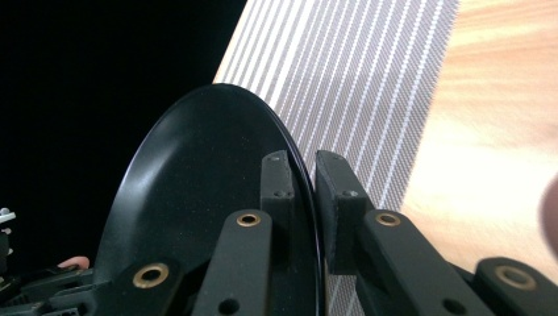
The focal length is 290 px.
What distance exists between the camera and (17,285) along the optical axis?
22.5cm

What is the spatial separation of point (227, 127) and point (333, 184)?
114mm

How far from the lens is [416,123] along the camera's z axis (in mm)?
184

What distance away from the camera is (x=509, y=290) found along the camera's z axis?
0.050 meters

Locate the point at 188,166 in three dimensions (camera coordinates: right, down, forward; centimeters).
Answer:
(-6.3, 0.6, 20.1)

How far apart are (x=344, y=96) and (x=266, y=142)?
114 millimetres

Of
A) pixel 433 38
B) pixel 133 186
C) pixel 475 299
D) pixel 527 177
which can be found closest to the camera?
pixel 475 299

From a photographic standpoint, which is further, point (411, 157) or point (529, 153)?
point (411, 157)

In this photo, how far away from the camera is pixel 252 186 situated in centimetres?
16.0

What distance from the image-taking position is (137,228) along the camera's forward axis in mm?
214

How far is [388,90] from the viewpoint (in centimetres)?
20.7

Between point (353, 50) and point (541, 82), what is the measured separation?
0.438 ft

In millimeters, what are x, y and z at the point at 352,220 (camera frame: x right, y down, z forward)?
(19, 16, 75)

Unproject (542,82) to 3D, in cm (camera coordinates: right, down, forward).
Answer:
(13.5, -3.9, 14.6)

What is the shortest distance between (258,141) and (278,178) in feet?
0.247

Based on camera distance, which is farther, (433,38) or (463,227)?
(433,38)

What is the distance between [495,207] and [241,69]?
1.025 feet

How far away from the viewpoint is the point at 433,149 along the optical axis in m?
0.172

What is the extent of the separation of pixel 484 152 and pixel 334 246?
0.412 ft

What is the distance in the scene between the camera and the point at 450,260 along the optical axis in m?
0.147

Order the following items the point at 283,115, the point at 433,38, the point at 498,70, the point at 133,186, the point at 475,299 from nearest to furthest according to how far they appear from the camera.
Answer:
the point at 475,299 < the point at 498,70 < the point at 433,38 < the point at 133,186 < the point at 283,115

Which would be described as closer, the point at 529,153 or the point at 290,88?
the point at 529,153

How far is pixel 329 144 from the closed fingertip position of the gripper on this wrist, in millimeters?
122

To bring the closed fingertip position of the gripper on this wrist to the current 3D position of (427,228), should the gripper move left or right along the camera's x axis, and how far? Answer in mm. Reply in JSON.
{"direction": "right", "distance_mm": 74}

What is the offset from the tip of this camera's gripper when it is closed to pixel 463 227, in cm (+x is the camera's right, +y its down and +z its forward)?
(8.8, 3.0, 3.6)

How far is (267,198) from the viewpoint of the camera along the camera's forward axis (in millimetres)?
73

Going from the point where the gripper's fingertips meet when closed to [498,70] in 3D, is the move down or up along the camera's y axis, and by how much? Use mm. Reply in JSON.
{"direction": "up", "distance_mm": 56}
